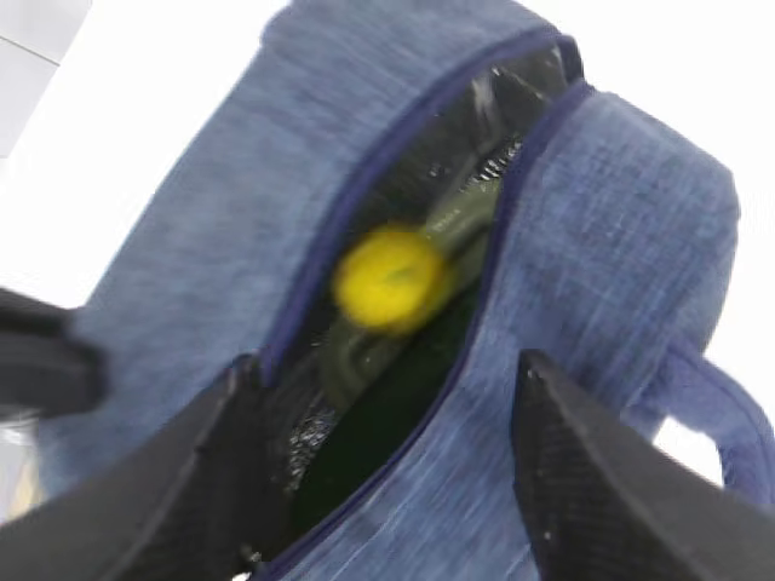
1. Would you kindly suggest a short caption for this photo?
Looking into an open blue bag
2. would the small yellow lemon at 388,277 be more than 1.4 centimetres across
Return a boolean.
true
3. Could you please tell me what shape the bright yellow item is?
It looks roundish.
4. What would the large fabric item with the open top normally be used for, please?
It is normally used for holding and carrying things.
